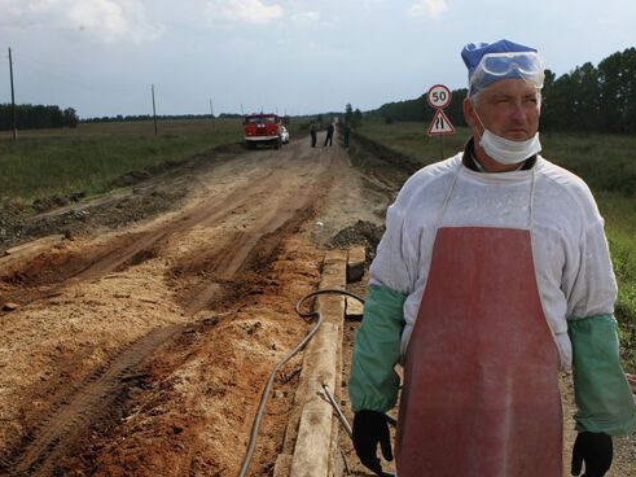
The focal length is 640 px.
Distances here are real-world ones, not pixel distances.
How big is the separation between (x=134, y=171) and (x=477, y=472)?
2065cm

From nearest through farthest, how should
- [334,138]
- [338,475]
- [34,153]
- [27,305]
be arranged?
[338,475] < [27,305] < [34,153] < [334,138]

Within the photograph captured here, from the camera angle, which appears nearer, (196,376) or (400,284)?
(400,284)

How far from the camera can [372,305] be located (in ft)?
6.97

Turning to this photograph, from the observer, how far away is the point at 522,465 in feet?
6.47

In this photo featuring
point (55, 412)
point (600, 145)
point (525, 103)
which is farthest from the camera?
point (600, 145)

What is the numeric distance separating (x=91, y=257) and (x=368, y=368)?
8221 millimetres

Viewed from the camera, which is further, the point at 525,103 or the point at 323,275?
the point at 323,275

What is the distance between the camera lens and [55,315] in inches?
249

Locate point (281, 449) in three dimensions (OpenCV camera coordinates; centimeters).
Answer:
(-23, 132, 401)

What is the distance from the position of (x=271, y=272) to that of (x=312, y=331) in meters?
2.72

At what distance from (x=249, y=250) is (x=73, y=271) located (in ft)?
8.59

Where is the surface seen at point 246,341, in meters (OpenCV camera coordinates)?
(-0.64, 0.93, 5.76)

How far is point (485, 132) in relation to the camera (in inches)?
79.9

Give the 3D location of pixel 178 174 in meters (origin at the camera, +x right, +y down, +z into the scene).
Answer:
(-4.80, -2.20, 21.82)

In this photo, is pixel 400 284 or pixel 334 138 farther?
pixel 334 138

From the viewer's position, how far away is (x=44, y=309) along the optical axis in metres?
6.59

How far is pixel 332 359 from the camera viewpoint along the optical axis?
5.34m

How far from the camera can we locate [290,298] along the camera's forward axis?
739cm

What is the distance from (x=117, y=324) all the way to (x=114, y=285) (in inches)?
54.1

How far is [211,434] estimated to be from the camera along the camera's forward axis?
163 inches

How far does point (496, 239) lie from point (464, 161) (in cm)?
29

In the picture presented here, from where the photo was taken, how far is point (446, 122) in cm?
1434
